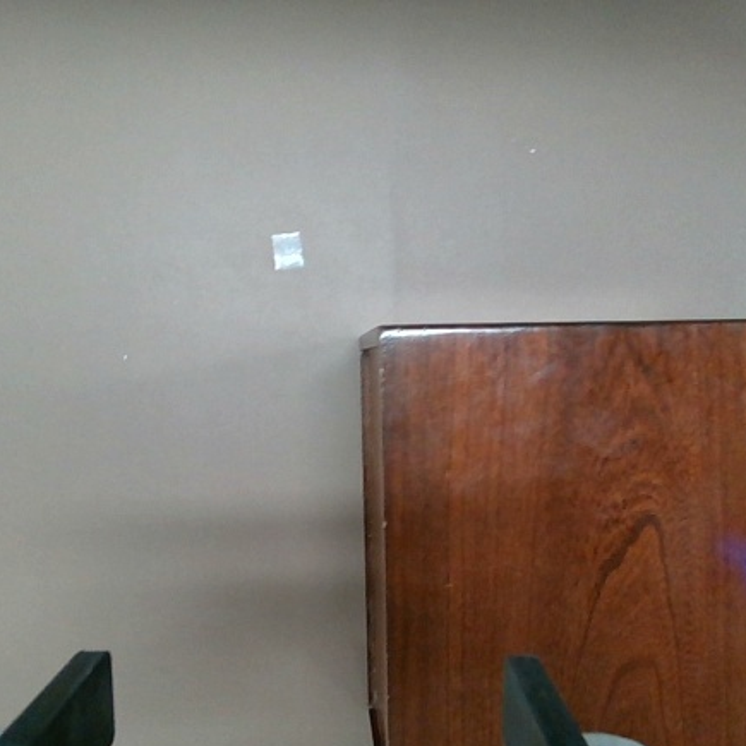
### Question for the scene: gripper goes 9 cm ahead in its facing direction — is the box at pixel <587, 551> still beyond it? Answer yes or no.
Yes.

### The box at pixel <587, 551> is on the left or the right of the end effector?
Right.

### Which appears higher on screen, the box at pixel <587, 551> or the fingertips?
The box at pixel <587, 551>.

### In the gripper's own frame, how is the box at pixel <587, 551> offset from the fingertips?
Right by 14.8 cm; down by 3.5 cm; forward by 22.2 cm.

